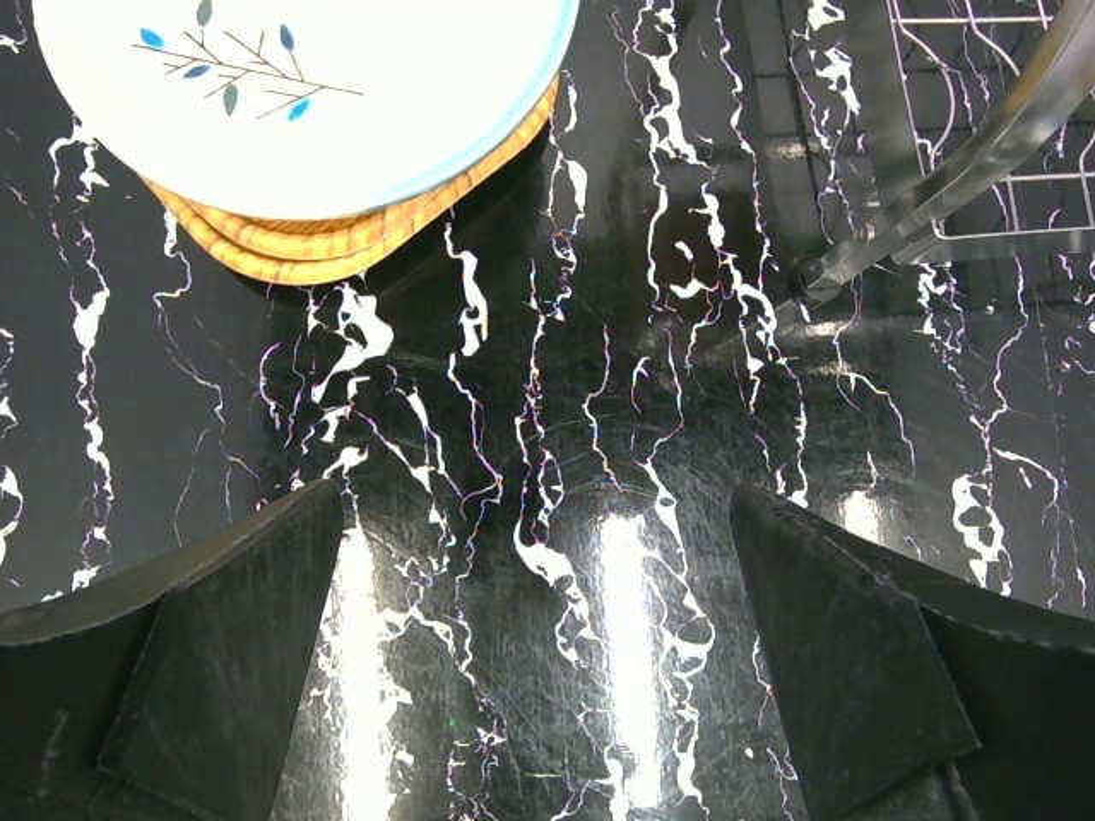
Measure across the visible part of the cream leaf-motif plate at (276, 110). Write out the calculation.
True size ≈ 16.6 cm
Edge pixels: (74, 110), (529, 110)
Size in the image = 529 − 74 = 455 px
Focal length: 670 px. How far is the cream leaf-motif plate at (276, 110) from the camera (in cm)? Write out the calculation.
Distance from the camera = focal length × true size / size in the image = 670 × 16.6 / 455 = 24.4 cm
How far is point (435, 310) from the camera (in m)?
0.32
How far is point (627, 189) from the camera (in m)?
0.34
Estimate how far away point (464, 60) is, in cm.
25.2
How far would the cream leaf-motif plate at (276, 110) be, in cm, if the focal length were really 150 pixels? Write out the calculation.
Distance from the camera = focal length × true size / size in the image = 150 × 16.6 / 455 = 5.5 cm
